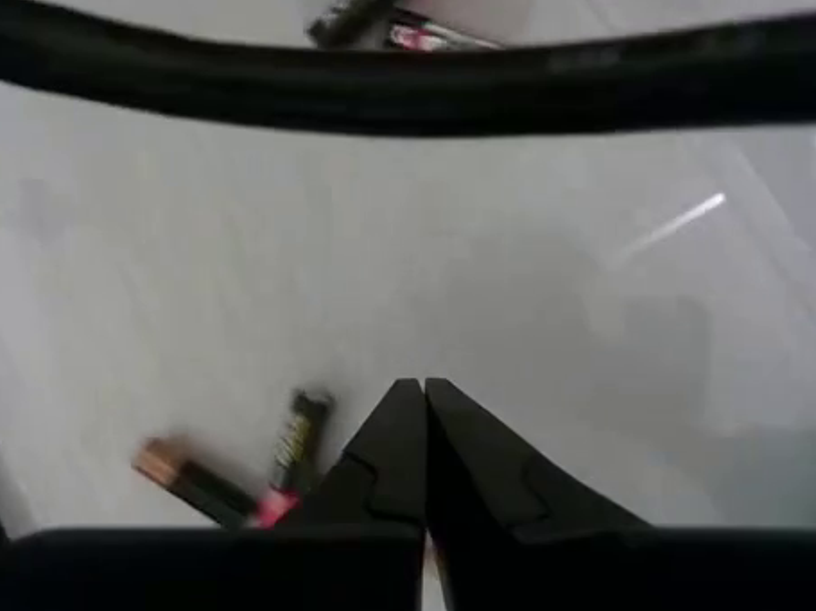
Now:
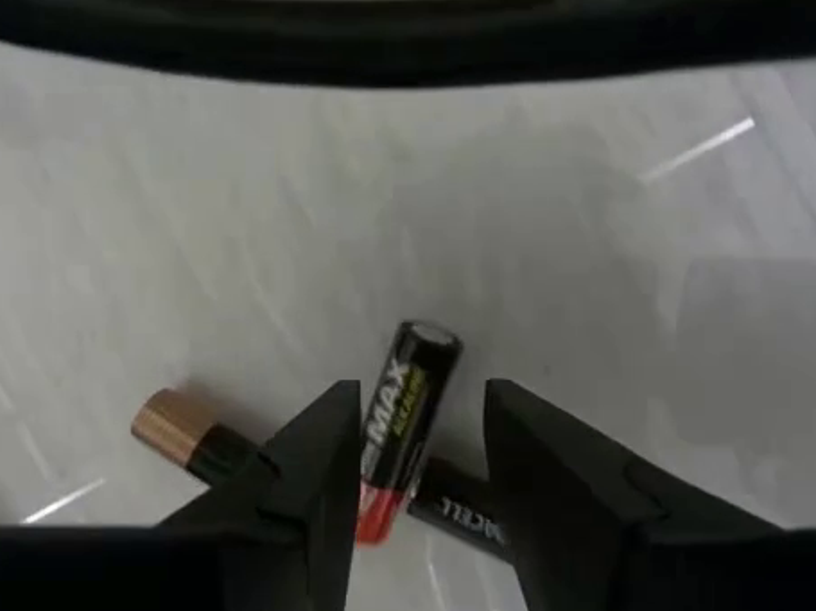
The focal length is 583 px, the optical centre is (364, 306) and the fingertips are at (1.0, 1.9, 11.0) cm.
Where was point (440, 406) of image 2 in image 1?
[323, 441]
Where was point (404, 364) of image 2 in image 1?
[298, 415]
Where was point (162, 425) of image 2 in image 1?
[154, 461]
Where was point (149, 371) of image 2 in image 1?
[139, 429]
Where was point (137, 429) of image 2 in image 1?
[136, 464]
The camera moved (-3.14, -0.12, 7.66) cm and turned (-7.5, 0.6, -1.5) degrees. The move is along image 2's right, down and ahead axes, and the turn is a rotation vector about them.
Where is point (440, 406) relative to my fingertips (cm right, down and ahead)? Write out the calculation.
Match in image 1: (323, 441)
Lens distortion: small
With the camera's turn undone = (323, 441) rotated by (7.5, -0.6, 1.5) degrees = (315, 361)
Shift in x = 315 − 440 = -125 px
Pixels from centre = 315 − 364 = -49 px
Depth = (focal length × move right − pixels from centre × move ahead) ÷ shift = (583 × (-3.14) − (-49) × 7.66) ÷ (-125) = (-1830.62 − (-375.34)) ÷ (-125) = -1455.28 ÷ (-125) = 11.6 cm
Right of the camera = (x − centre x) × depth ÷ focal length = (440 − 364) × 11.6 ÷ 583 = 1.5 cm
Down from the camera = (y − centre y) × depth ÷ focal length = (406 − 306) × 11.6 ÷ 583 = 2.0 cm
From the fingertips = (right, down, depth) − fingertips = (1.5, 2.0, 11.6) − (1.0, 1.9, 11.0) = (0.5, 0.1, 0.6) cm
Between the fingers? maybe
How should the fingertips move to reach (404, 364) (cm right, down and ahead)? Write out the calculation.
Match in image 1: (298, 415)
Lens distortion: small
With the camera's turn undone = (298, 415) rotated by (7.5, -0.6, 1.5) degrees = (291, 336)
Shift in x = 291 − 404 = -113 px
Pixels from centre = 291 − 364 = -73 px
Depth = (focal length × move right − pixels from centre × move ahead) ÷ shift = (583 × (-3.14) − (-73) × 7.66) ÷ (-113) = (-1830.62 − (-559.18)) ÷ (-113) = -1271.44 ÷ (-113) = 11.3 cm
Right of the camera = (x − centre x) × depth ÷ focal length = (404 − 364) × 11.3 ÷ 583 = 0.8 cm
Down from the camera = (y − centre y) × depth ÷ focal length = (364 − 306) × 11.3 ÷ 583 = 1.1 cm
From the fingertips = (right, down, depth) − fingertips = (0.8, 1.1, 11.3) − (1.0, 1.9, 11.0) = (-0.2, -0.8, 0.3) cm
Between the fingers? yes
